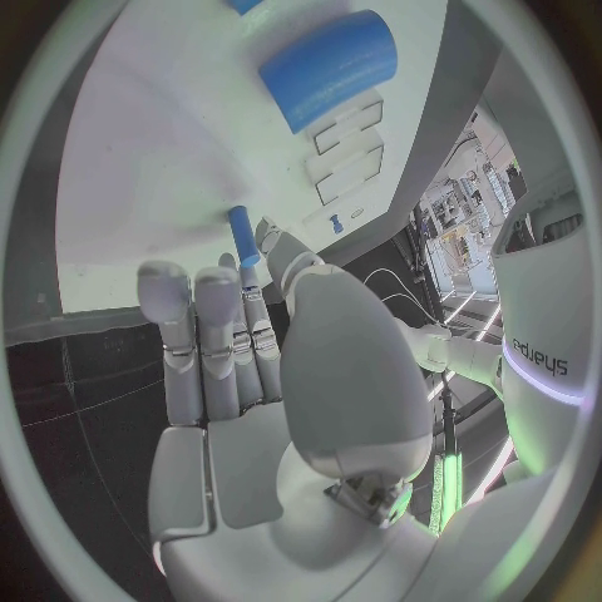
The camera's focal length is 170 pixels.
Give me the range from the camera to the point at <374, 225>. The depth of the point at <374, 225> is 37.6 cm.
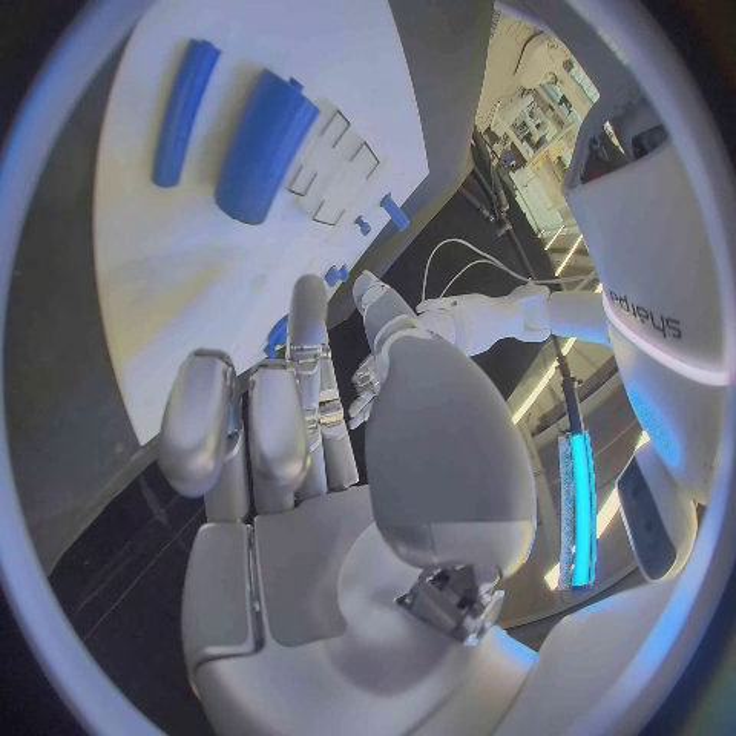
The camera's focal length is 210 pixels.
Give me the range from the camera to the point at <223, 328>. The depth of the point at <223, 328> is 19.2 cm.
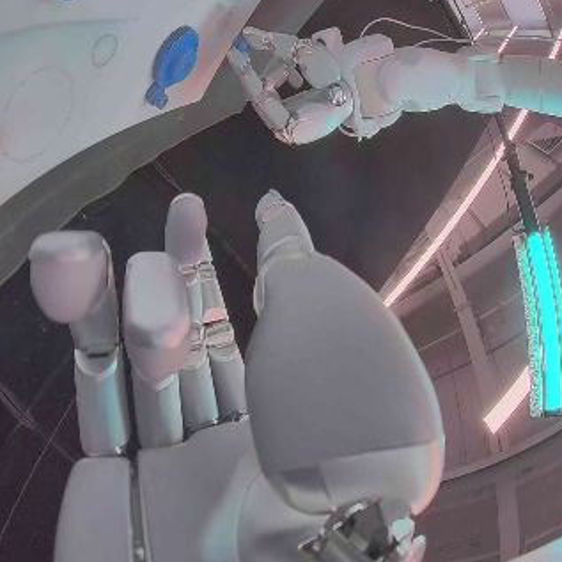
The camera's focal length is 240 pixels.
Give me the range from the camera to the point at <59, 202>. The depth of the point at <59, 202> is 18.2 cm.
